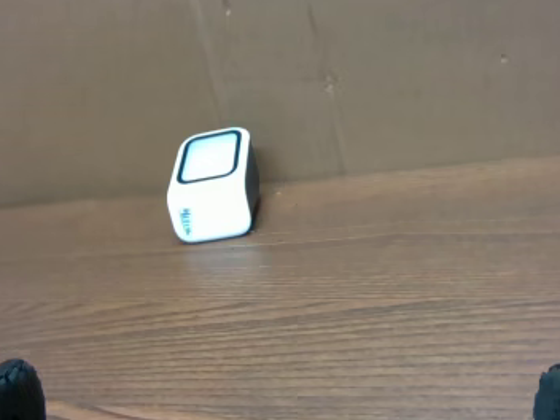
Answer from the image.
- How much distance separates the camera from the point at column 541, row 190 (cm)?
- The point at column 541, row 190 sits about 49.8 centimetres away.
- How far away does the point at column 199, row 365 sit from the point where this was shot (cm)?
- 39.4 centimetres.
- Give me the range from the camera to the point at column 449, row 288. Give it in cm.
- The camera is 40.0 centimetres from the point at column 449, row 288.
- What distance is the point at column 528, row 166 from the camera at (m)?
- 0.549 metres from the camera.
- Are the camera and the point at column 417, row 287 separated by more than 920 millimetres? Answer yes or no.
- No
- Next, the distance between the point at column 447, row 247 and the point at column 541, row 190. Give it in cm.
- Somewhere around 12.9 centimetres.
